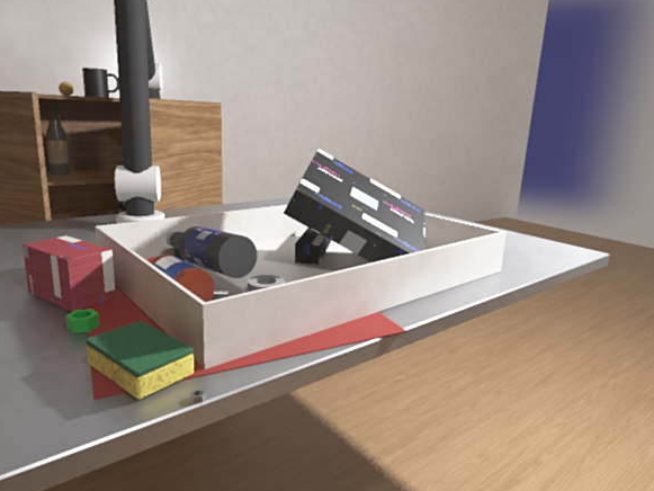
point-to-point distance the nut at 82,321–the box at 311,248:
40.3 centimeters.
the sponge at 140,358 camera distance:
46.7 centimeters.
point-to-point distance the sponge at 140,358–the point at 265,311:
14.3 centimeters.
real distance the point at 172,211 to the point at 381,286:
79.8 centimeters.
